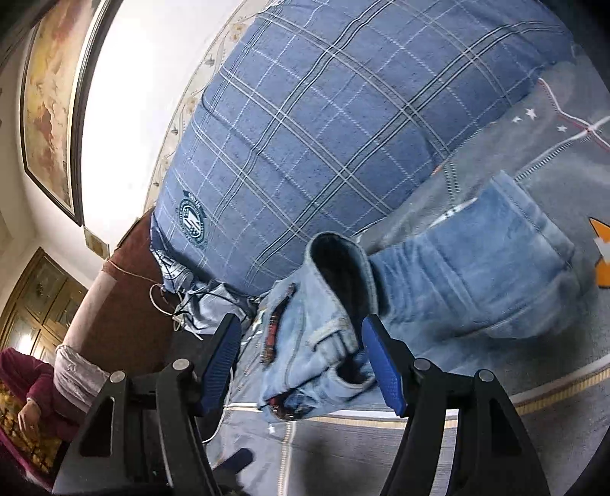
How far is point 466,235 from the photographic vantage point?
0.649 feet

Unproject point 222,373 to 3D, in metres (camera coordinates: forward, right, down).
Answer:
(0.085, -0.033, 0.049)

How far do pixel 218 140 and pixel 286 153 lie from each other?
17.1cm

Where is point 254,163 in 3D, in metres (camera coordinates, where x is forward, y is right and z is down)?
(0.446, -0.099, -0.188)

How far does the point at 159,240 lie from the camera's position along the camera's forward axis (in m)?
0.68

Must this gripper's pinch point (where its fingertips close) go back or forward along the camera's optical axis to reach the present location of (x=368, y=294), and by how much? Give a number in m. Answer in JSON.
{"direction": "forward", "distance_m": 0.120}

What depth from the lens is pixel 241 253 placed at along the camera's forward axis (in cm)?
58.5

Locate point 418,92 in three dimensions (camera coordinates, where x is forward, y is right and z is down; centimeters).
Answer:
(26.6, 18.0, -25.3)

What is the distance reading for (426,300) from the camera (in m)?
0.20

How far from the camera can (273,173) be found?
0.44 m

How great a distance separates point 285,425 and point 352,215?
374mm

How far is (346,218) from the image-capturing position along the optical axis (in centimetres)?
43.9

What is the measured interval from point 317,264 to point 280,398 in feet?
0.54

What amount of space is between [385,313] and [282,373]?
128mm

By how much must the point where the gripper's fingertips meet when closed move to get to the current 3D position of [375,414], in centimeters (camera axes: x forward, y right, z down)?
(5.8, 7.2, 12.2)

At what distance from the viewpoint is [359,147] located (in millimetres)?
357

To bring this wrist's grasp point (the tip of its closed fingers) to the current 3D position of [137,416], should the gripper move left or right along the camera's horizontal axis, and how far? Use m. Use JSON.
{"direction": "left", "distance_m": 0.061}

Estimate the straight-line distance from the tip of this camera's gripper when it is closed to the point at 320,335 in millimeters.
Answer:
100

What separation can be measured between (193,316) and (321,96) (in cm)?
62.6

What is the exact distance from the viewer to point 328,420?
226 mm

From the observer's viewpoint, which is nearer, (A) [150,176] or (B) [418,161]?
(B) [418,161]

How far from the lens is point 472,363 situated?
0.446 feet

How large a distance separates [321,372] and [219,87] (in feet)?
1.76

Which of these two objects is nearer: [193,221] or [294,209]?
[294,209]

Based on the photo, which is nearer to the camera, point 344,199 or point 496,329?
point 496,329

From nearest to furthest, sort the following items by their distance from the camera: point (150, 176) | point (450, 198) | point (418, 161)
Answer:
point (450, 198) → point (418, 161) → point (150, 176)

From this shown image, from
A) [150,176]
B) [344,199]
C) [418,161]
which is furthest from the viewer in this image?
[150,176]
